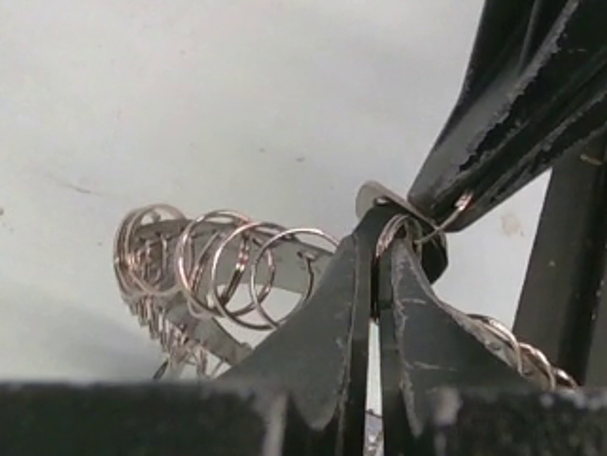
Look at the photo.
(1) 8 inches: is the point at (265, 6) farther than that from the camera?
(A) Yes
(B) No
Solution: (A) Yes
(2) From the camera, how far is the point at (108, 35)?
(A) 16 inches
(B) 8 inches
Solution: (A) 16 inches
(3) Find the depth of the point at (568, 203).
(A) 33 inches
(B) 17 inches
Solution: (B) 17 inches
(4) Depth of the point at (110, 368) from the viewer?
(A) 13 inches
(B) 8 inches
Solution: (A) 13 inches
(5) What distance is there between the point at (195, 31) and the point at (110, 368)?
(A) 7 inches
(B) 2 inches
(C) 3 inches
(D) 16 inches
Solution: (A) 7 inches
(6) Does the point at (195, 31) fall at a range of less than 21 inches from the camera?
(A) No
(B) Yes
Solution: (B) Yes
